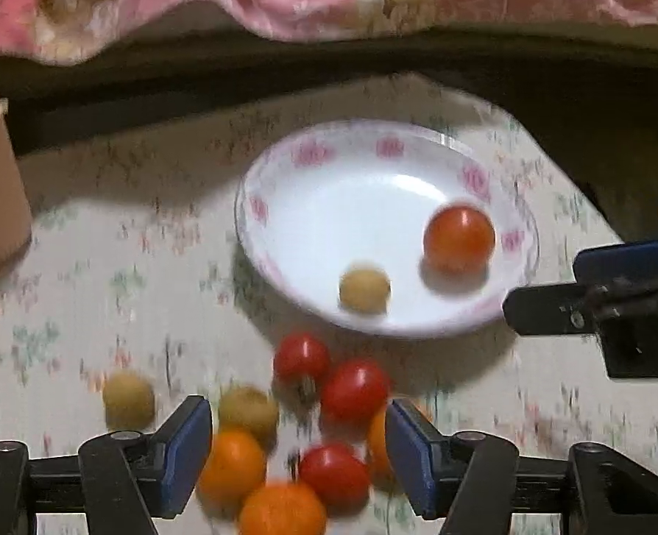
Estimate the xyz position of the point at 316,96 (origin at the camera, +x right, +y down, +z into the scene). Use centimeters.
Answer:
(-0.9, -12.9, 40.3)

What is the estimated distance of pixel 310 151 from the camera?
0.37 meters

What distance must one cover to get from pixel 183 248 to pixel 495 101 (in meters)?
0.31

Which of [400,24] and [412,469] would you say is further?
[400,24]

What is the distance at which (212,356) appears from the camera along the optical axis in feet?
0.92

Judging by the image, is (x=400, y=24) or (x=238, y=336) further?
(x=400, y=24)

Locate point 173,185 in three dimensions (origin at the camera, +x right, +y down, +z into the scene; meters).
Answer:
(-0.108, -0.058, 0.371)

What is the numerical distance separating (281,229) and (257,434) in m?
0.14

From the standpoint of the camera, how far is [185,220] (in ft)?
1.14

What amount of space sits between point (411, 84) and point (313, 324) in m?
0.22

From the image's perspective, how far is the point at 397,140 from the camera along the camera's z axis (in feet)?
1.25

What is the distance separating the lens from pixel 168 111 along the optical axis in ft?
1.21

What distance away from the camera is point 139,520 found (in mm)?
71

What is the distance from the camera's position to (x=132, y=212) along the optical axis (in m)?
0.35

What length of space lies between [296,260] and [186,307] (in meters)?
0.07

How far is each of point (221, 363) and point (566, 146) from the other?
18.04 inches

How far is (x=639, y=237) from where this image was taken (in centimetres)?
76.5

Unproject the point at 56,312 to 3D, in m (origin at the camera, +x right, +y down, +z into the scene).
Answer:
(-0.155, 0.025, 0.287)

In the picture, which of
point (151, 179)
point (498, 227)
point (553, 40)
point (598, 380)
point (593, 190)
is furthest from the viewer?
point (593, 190)

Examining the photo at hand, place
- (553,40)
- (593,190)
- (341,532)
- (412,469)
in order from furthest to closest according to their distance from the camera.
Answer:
1. (593,190)
2. (553,40)
3. (341,532)
4. (412,469)

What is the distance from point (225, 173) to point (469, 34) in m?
0.24

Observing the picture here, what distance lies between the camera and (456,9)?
398 mm
